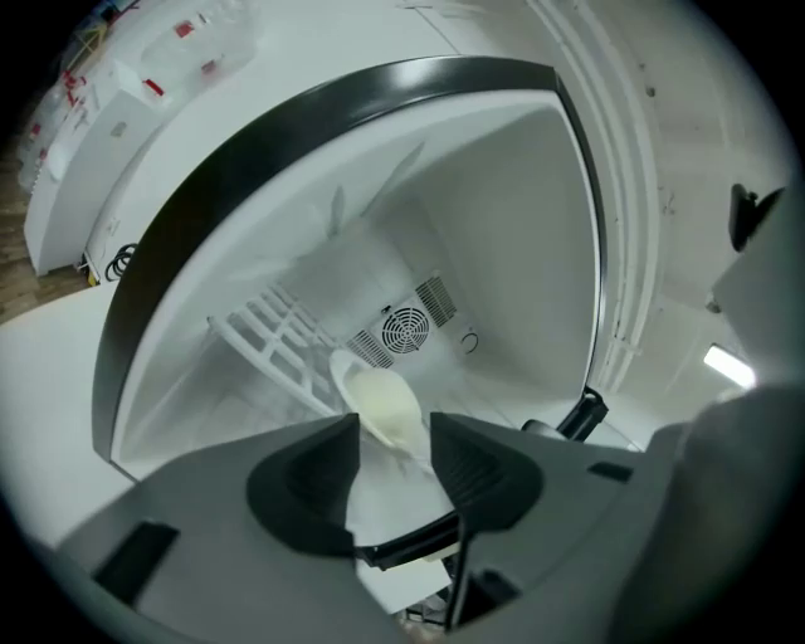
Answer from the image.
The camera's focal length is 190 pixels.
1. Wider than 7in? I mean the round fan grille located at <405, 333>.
No
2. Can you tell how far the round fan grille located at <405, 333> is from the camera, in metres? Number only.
0.299
